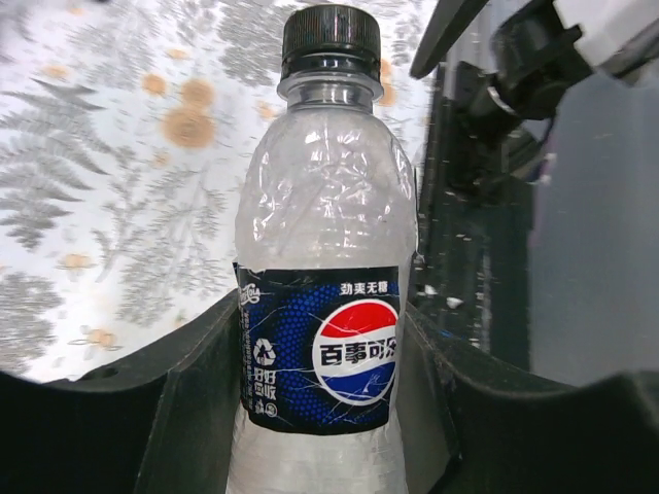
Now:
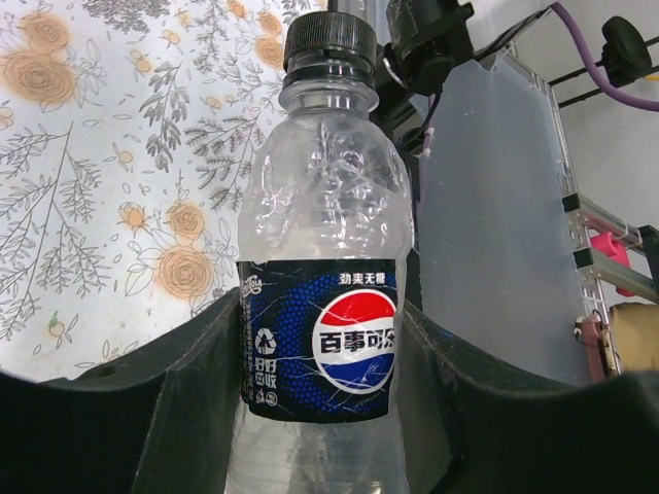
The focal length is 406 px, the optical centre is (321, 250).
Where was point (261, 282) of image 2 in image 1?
moved
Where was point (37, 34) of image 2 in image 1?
[190, 96]
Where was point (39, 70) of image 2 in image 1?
[189, 122]
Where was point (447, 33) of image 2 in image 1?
[556, 59]
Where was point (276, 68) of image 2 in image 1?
[383, 106]
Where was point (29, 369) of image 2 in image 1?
hidden
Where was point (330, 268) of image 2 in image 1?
moved
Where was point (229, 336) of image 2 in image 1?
on the gripper
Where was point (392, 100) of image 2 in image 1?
[501, 127]
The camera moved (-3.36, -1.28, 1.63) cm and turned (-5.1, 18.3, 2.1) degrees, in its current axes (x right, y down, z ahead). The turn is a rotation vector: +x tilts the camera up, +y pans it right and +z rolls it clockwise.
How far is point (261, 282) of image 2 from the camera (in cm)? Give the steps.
In image 1: it moved, so can't triangulate
Estimated depth ≈ 10.3 cm
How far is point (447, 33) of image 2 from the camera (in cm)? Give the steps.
In image 1: (556, 59)
Lens distortion: small
With the camera's turn undone = (556, 59) rotated by (5.1, -18.3, -2.1) degrees = (405, 33)
Parallax in x = 405 − 447 = -42 px
Pixels from centre = 405 − 321 = 84 px
Depth = (focal length × move right − pixels from centre × move ahead) / parallax = (406 × (-3.36) − 84 × 1.63) / (-42) = (-1364.16 − 136.92) / (-42) = -1501.08 / (-42) = 35.7 cm
